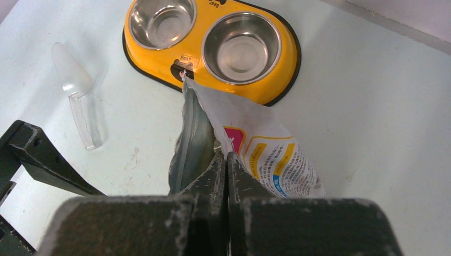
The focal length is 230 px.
Do you need to move left to be aligned with the yellow double bowl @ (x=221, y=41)? Yes.
if the hand moves 46 centimeters straight ahead, does it still fall short of the yellow double bowl No.
